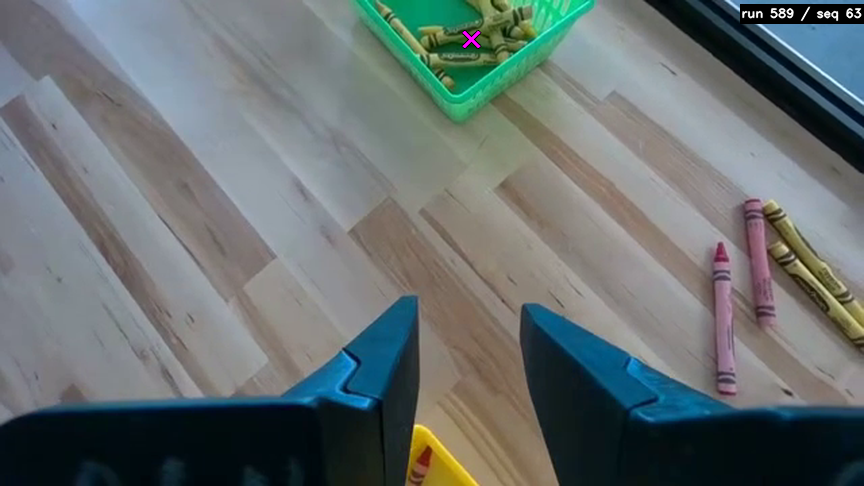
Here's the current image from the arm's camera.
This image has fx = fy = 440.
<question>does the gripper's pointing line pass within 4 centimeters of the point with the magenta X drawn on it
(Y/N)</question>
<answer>N</answer>
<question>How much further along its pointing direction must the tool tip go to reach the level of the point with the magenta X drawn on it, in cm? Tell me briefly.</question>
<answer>24 centimeters along the approach axis.</answer>
